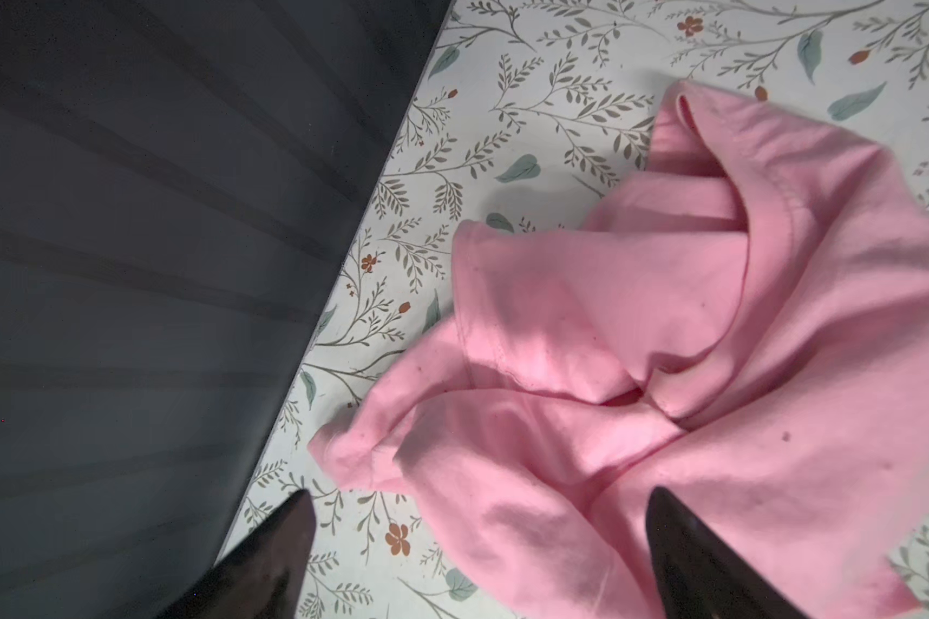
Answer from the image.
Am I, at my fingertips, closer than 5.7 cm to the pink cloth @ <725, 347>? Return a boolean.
false
